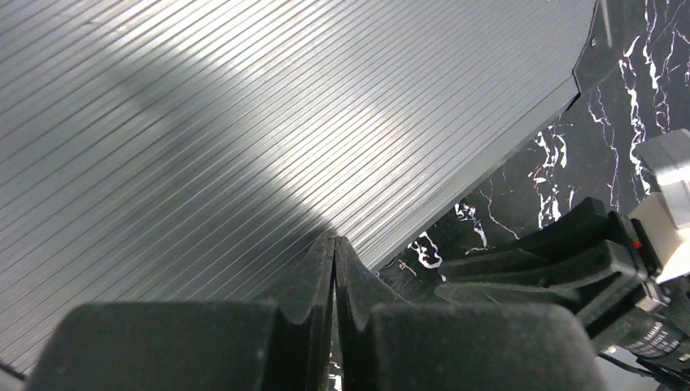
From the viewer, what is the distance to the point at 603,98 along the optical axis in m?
0.340

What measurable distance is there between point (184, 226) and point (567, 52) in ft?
0.658

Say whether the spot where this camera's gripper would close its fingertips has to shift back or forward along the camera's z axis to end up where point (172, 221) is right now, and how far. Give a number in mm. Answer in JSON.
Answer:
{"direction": "back", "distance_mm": 22}

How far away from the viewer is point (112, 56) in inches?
4.50

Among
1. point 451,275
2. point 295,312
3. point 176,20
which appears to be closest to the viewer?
point 295,312

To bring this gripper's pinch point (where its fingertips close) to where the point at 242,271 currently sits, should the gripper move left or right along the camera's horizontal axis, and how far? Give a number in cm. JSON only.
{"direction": "left", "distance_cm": 3.6}

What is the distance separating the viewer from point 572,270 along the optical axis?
21.1cm

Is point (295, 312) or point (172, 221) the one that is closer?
point (295, 312)

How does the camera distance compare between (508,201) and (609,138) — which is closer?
(508,201)

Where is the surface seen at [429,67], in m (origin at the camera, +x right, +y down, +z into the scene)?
(0.040, -0.058, 0.155)

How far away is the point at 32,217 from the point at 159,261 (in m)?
0.040

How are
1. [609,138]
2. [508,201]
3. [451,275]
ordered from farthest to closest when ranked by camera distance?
[609,138], [508,201], [451,275]

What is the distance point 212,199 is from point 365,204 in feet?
0.209

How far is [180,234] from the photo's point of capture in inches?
5.09

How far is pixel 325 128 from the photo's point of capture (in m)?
0.143

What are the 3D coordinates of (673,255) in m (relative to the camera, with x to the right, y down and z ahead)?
(0.181, 0.031, 0.188)

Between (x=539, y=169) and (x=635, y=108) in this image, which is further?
(x=635, y=108)

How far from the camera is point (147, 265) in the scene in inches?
5.00

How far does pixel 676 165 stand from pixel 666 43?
0.280 meters

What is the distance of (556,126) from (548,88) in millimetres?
173

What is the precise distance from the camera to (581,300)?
20.8 centimetres

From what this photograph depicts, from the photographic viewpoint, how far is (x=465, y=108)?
165mm

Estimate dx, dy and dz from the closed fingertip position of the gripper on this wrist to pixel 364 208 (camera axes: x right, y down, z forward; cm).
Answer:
(1.4, -1.3, 0.6)

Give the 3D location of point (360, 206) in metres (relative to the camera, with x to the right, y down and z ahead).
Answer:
(0.010, 0.003, 0.155)

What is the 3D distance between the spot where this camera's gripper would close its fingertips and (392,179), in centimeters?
3.8

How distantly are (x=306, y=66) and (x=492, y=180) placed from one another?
23.4cm

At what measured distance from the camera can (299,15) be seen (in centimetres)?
13.3
